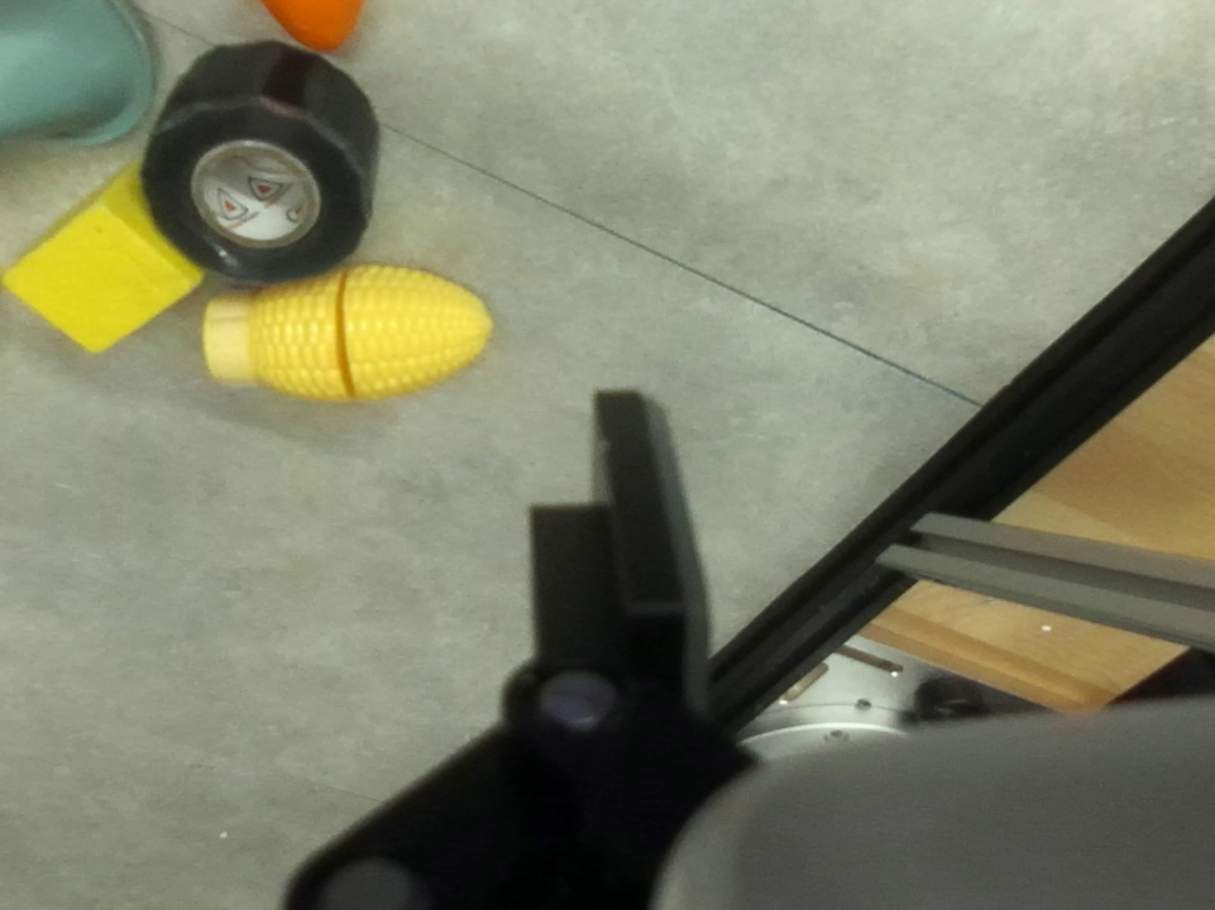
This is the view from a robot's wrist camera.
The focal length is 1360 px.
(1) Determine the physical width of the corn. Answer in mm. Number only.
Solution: 36
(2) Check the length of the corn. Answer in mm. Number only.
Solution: 79
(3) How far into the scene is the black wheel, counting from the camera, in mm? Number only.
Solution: 329
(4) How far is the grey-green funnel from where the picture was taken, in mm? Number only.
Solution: 320
